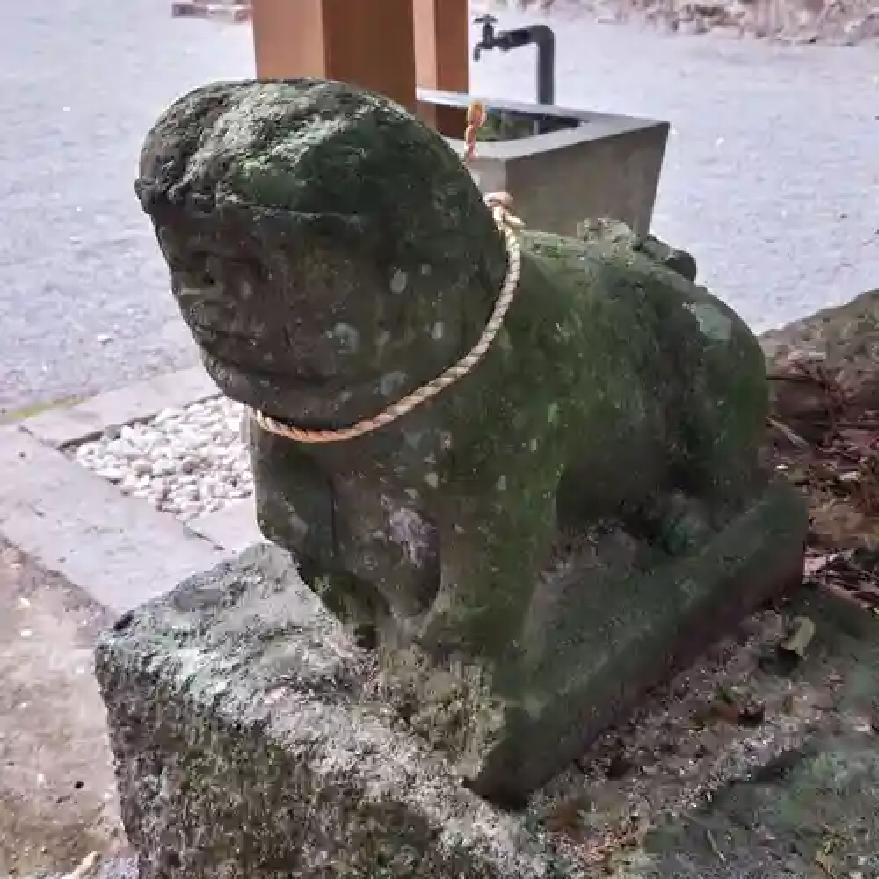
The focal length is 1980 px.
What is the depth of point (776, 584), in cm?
206.6
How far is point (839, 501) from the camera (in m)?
2.471
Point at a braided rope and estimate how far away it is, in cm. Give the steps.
Position in the image: (466, 361)
Edges: (340, 442), (512, 203)
Apparent span = √((512 − 340)² + (442 − 203)²) = 294 px
True span ≈ 25.0 cm
Distance from the camera = focal length × true span / apparent span = 1980 × 25.0 / 294 = 168.4 cm
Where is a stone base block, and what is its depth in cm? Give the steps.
Position in the image: (600, 647)
Edges: (438, 746), (807, 517)
Apparent span = √((807 − 438)² + (746 − 517)²) = 434 px
True span ≈ 40.9 cm
Distance from the camera = focal length × true span / apparent span = 1980 × 40.9 / 434 = 186.6 cm
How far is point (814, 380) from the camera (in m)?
2.743
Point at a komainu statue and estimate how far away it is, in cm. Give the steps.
Position in the image: (491, 464)
Edges: (196, 90), (670, 665)
Apparent span = √((670 − 196)² + (665 − 90)²) = 745 px
True span ≈ 65.8 cm
Distance from the camera = focal length × true span / apparent span = 1980 × 65.8 / 745 = 174.9 cm
